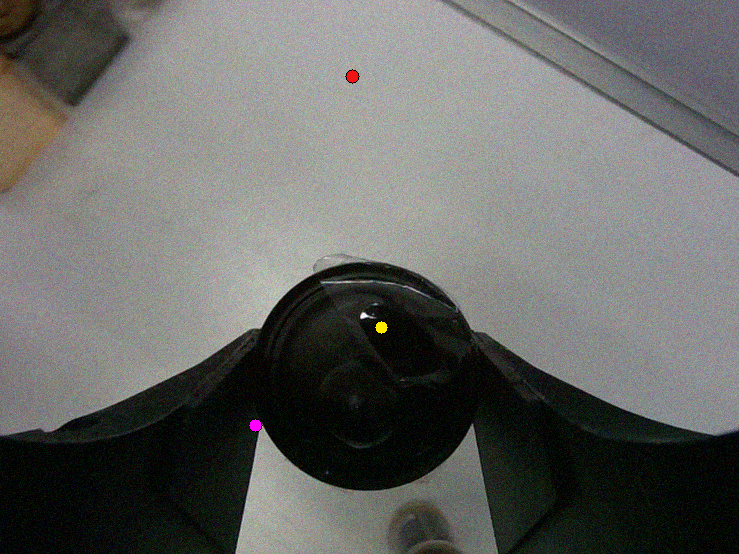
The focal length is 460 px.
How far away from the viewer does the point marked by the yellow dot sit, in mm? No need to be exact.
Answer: Its depth is about 117 millimeters.
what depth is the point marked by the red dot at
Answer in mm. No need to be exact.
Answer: The depth is 348 millimeters.
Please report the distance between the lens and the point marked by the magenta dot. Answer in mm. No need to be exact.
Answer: Around 128 millimeters.
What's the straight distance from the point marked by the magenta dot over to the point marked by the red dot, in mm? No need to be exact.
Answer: 295 millimeters or so.
